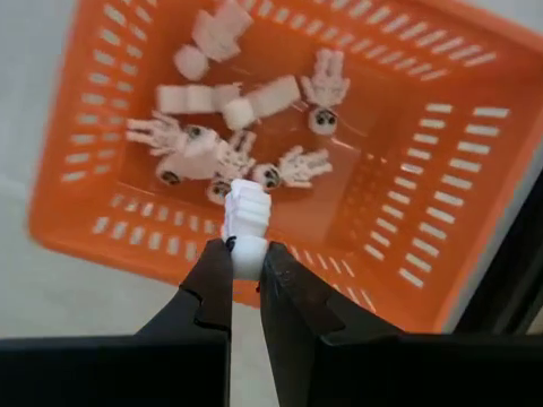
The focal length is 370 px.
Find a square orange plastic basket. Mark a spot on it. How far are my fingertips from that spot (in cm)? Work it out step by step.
Where the fingertips would meet: pixel (257, 265), depth: about 10.9 cm
Square orange plastic basket: pixel (496, 102), depth: about 13.4 cm
Forward = object depth - fingertip depth = 13.4 - 10.9 = 2.5 cm
Right of the fingertips: about 9.1 cm
Down from the fingertips: about -5.6 cm
Straight-line distance = sqrt(forward^2 + right^2 + down^2) = sqrt(2.5^2 + 9.1^2 + (-5.6)^2) = 11.0 cm
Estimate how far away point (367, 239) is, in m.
0.179
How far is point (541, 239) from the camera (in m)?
0.180
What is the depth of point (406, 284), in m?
0.151
